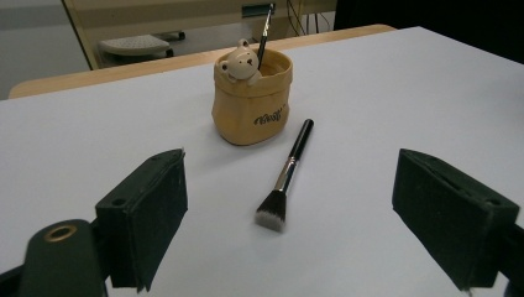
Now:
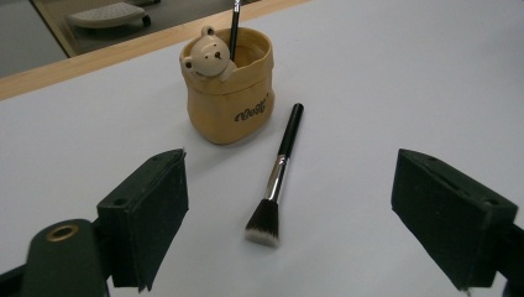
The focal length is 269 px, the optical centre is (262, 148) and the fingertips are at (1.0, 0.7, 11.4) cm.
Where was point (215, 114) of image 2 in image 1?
[238, 115]
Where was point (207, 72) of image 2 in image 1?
[238, 75]
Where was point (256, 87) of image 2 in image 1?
[276, 96]
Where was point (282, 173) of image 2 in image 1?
[291, 172]
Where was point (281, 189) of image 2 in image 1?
[289, 186]
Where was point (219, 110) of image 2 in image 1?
[242, 112]
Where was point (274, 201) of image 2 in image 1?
[284, 192]
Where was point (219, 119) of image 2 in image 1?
[240, 120]
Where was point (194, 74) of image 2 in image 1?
[226, 77]
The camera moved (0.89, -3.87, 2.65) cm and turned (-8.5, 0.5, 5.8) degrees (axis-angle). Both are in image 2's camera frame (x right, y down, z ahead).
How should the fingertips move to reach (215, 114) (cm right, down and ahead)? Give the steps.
In image 1: (238, 115)
Lens distortion: small
With the camera's turn undone = (238, 115) rotated by (8.5, -0.5, -5.8) degrees = (230, 76)
Disparity in y = 76 - 114 = -38 px
Pixels from centre = 76 - 148 = -72 px
Depth = (focal length * move down - pixels from centre * move ahead) / disparity = (269 * (-3.87) - (-72) * 2.65) / (-38) = (-1041.03 - (-190.8)) / (-38) = -850.23 / (-38) = 22.4 cm
Right of the camera = (x - centre x) * depth / focal length = (215 - 262) * 22.4 / 269 = -3.9 cm
Down from the camera = (y - centre y) * depth / focal length = (114 - 148) * 22.4 / 269 = -2.8 cm
From the fingertips = (right, down, depth) - fingertips = (-3.9, -2.8, 22.4) - (1.0, 0.7, 11.4) = (-4.9, -3.5, 11.0) cm
Between the fingers? no
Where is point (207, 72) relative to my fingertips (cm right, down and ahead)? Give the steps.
In image 1: (238, 75)
Lens distortion: small
With the camera's turn undone = (238, 75) rotated by (8.5, -0.5, -5.8) degrees = (225, 33)
Disparity in y = 33 - 72 = -39 px
Pixels from centre = 33 - 148 = -115 px
Depth = (focal length * move down - pixels from centre * move ahead) / disparity = (269 * (-3.87) - (-115) * 2.65) / (-39) = (-1041.03 - (-304.75)) / (-39) = -736.28 / (-39) = 18.9 cm
Right of the camera = (x - centre x) * depth / focal length = (207 - 262) * 18.9 / 269 = -3.9 cm
Down from the camera = (y - centre y) * depth / focal length = (72 - 148) * 18.9 / 269 = -5.3 cm
From the fingertips = (right, down, depth) - fingertips = (-3.9, -5.3, 18.9) - (1.0, 0.7, 11.4) = (-4.9, -6.0, 7.5) cm
Between the fingers? no
